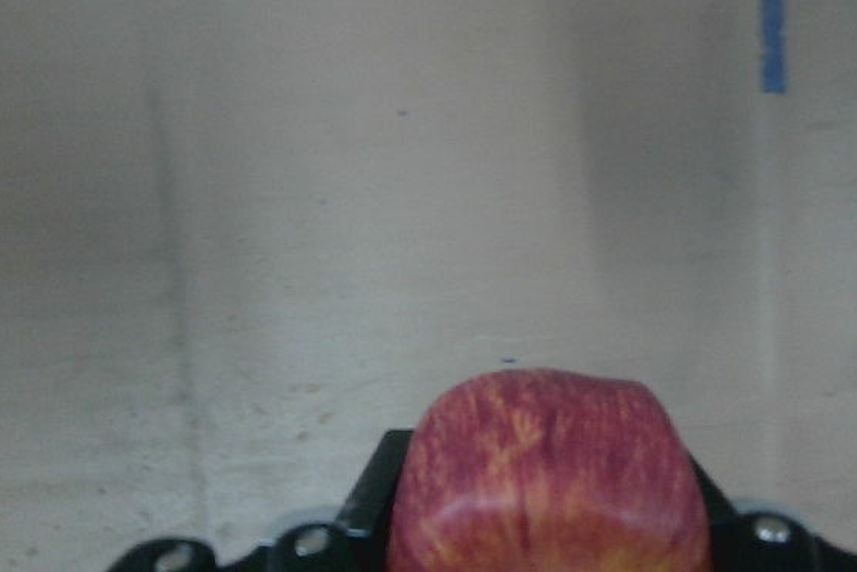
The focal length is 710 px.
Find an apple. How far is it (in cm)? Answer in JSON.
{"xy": [538, 471], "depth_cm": 11.8}
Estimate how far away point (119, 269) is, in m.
0.291
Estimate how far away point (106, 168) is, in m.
0.287
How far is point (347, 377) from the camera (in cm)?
29.9
